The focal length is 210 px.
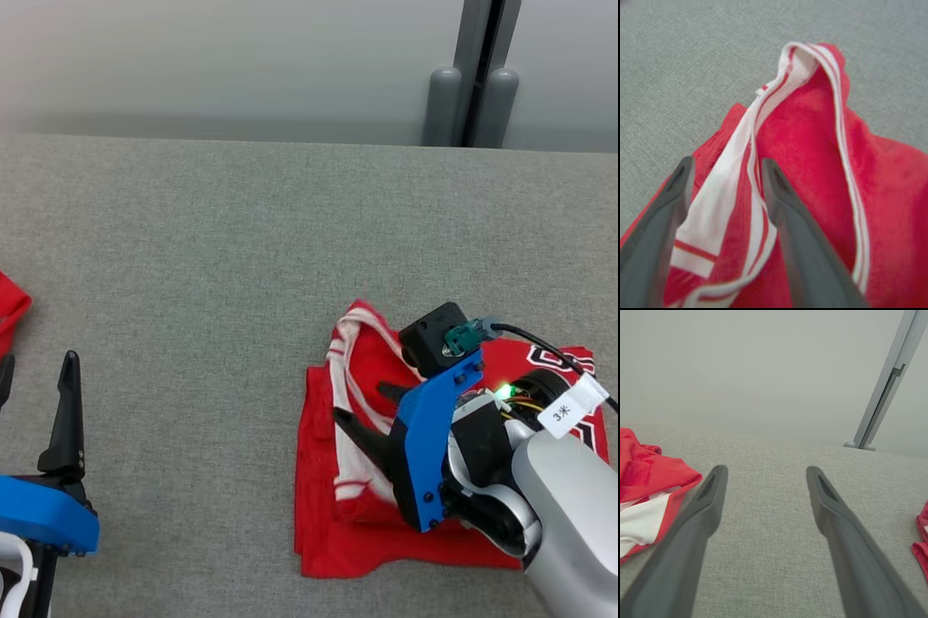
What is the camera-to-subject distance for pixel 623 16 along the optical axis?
21.4cm

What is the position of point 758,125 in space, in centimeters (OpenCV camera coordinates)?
(-1.0, -1.8, 13.1)

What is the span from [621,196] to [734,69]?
0.146m

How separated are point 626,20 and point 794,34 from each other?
19.8 centimetres

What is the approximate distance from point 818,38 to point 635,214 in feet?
0.706

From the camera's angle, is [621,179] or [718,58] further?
[718,58]

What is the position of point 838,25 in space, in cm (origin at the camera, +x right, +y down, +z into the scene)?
(5.9, -11.8, 20.4)

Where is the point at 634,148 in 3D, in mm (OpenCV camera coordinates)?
(-118, -5, 158)

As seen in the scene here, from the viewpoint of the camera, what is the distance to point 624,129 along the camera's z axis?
16.3 centimetres

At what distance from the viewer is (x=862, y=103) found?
0.171m

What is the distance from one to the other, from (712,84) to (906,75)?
15.5 cm

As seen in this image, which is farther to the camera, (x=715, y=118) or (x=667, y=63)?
(x=667, y=63)

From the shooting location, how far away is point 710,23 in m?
0.205

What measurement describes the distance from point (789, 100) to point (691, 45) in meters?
0.129

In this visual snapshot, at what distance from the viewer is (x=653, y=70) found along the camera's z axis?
183 mm

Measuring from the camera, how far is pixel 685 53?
190mm

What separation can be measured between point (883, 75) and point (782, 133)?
0.104 meters

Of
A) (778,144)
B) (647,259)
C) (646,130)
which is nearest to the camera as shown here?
(647,259)

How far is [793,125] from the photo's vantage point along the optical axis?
5.45 inches

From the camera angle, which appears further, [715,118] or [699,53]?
[699,53]

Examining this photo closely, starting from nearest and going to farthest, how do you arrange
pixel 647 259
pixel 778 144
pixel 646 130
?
pixel 647 259 < pixel 778 144 < pixel 646 130

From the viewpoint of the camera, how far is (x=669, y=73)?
0.182 m

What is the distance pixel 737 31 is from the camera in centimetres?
20.0
